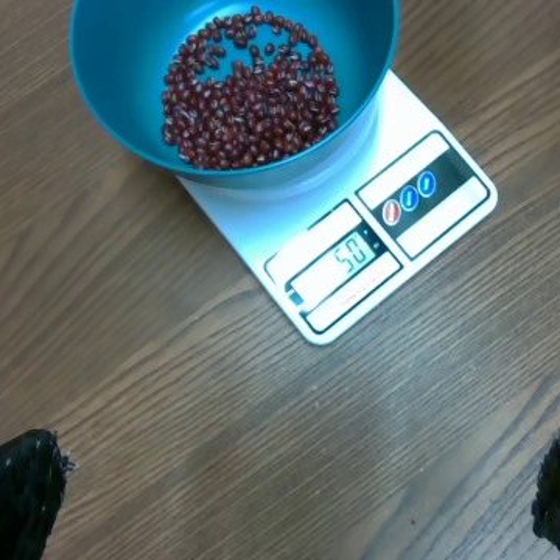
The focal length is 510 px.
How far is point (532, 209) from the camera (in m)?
0.327
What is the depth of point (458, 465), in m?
0.298
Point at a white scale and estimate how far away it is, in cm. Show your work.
Location: (333, 238)
Opposite edges: (249, 265), (436, 118)
Apparent size = √((436 − 249)² + (265 − 118)²) = 238 px
Physical size ≈ 15.0 cm
Distance = focal length × physical size ÷ apparent size = 510 × 15.0 ÷ 238 = 32.1 cm
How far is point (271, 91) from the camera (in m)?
0.306
